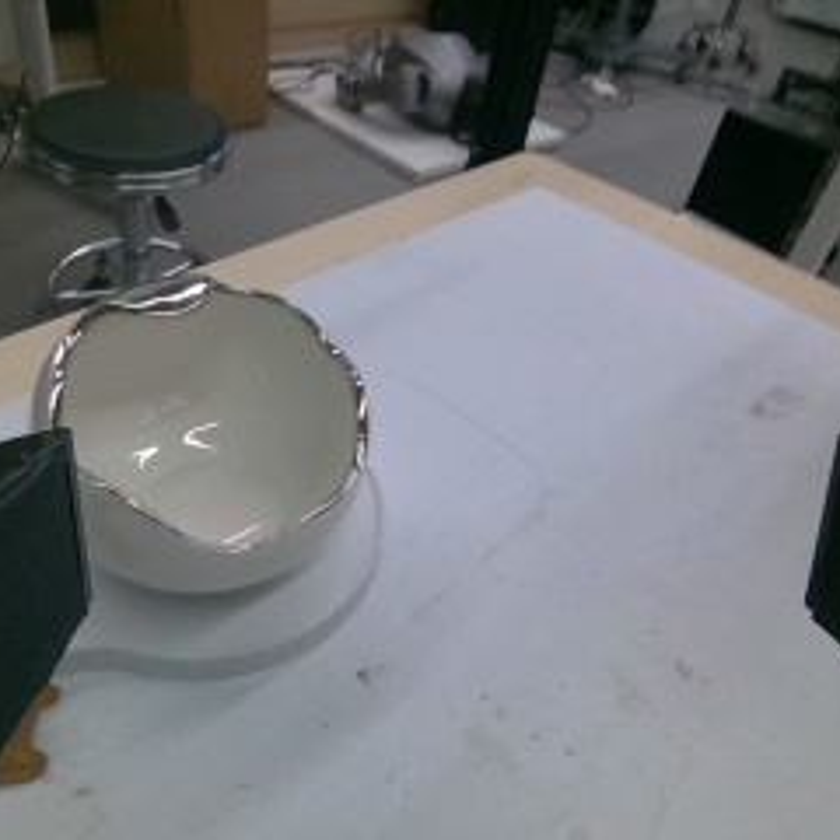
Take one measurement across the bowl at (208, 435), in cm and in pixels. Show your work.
Real size ≈ 12.6 cm
Opposite edges: (160, 286), (256, 582)
Apparent size = √((256 − 160)² + (582 − 286)²) = 311 px
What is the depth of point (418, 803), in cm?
28.4
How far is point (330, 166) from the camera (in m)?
2.26
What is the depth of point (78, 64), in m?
2.42
